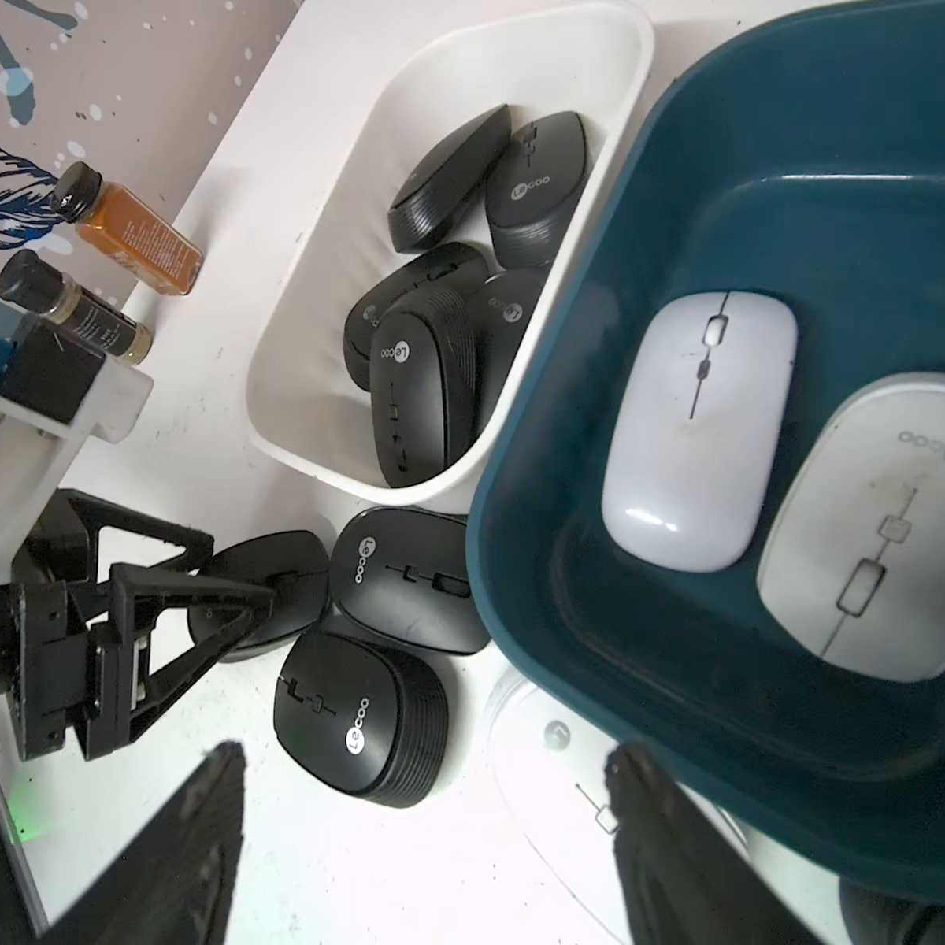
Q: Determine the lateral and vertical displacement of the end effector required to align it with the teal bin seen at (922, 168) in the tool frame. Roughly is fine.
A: 194 mm right, then 93 mm up
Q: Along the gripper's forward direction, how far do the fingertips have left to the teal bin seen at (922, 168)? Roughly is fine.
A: 174 mm
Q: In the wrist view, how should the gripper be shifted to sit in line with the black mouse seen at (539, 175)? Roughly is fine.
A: 55 mm right, then 91 mm up
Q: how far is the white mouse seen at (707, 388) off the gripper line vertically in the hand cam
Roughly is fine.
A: 22 mm up
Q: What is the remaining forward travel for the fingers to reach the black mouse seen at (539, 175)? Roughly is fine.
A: 244 mm
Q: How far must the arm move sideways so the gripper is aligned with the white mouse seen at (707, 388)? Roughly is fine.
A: 106 mm right
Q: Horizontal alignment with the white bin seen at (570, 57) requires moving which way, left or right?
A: right
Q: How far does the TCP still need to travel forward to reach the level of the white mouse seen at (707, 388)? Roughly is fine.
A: 133 mm
